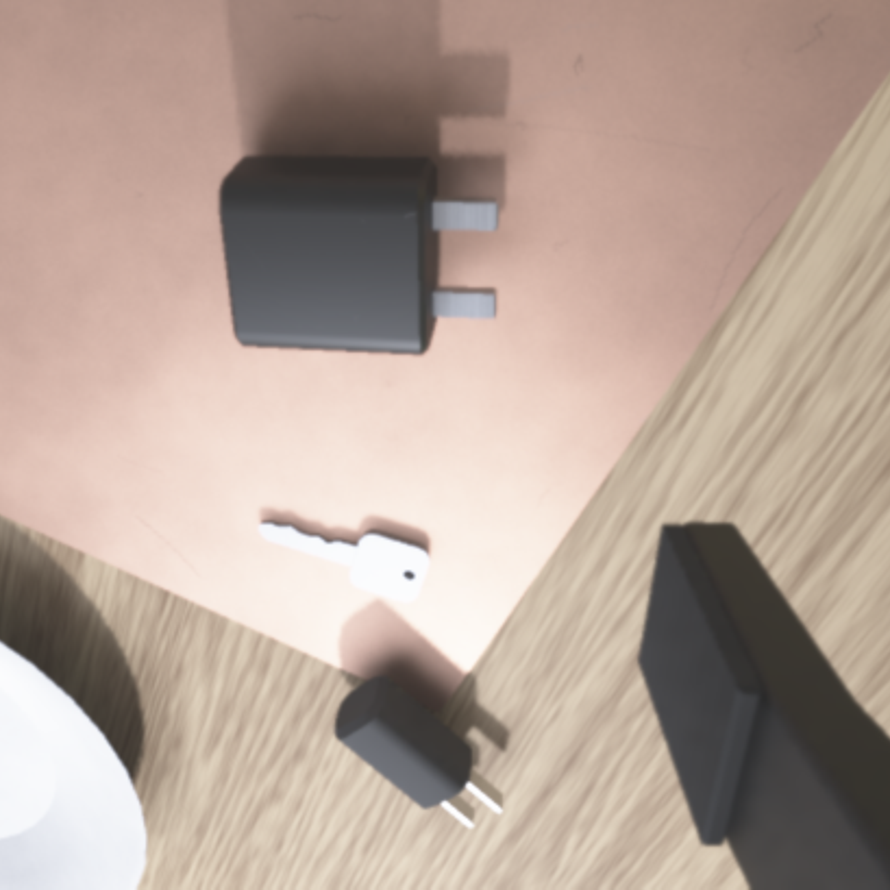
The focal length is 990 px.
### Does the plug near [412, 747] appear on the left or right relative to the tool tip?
Right, that's it.

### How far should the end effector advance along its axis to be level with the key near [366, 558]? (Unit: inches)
5.4 in or so.

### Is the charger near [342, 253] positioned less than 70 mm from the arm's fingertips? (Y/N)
N

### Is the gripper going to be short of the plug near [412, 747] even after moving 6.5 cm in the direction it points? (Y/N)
Y

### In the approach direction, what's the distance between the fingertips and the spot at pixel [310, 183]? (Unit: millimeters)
112 mm more.

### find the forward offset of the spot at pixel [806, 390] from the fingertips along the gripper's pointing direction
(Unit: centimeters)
11.7 cm ahead.

